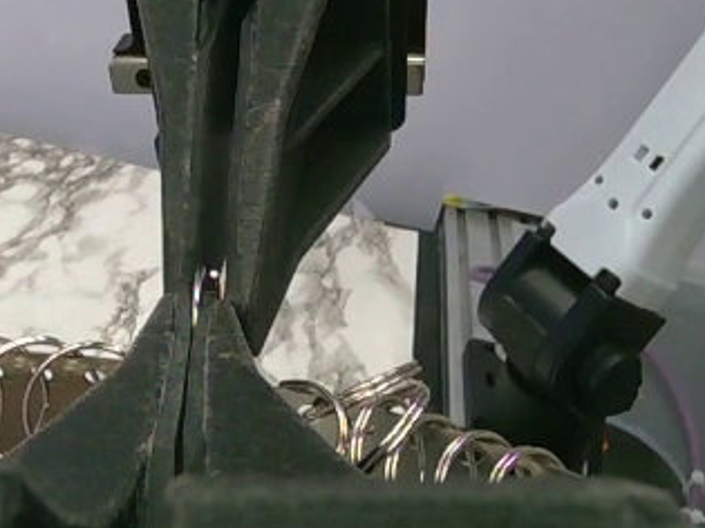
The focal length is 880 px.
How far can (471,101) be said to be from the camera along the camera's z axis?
780 millimetres

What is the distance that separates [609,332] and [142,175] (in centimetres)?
43.7

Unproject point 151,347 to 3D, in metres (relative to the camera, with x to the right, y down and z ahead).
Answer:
(-0.027, 0.011, 0.116)

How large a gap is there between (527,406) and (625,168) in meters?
0.151

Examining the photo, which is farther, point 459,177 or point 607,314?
point 459,177

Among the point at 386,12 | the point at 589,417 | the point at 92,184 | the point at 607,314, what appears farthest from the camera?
the point at 92,184

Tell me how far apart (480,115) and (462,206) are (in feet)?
0.301

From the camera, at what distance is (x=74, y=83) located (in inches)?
31.01

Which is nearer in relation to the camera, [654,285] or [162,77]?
[162,77]

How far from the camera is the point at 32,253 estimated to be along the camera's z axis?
63.0 cm

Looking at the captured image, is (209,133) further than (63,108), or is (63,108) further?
(63,108)

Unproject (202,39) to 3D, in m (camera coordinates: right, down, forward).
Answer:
(-0.028, -0.042, 0.158)

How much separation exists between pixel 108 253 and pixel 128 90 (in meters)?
0.451

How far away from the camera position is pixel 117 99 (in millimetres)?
792

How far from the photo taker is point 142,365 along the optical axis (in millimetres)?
110

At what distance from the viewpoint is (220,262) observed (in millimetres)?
155

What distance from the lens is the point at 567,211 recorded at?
1.638ft

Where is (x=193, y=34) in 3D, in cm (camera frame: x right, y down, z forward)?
(-2.9, -4.2, 15.6)

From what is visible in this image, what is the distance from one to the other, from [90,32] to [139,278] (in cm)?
26.4

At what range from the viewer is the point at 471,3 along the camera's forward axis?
0.731m

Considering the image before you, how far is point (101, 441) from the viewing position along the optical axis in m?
0.085

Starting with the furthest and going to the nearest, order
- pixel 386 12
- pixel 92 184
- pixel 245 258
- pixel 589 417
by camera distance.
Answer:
pixel 92 184 > pixel 589 417 > pixel 386 12 > pixel 245 258

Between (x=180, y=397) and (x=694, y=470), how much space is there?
22.06 inches
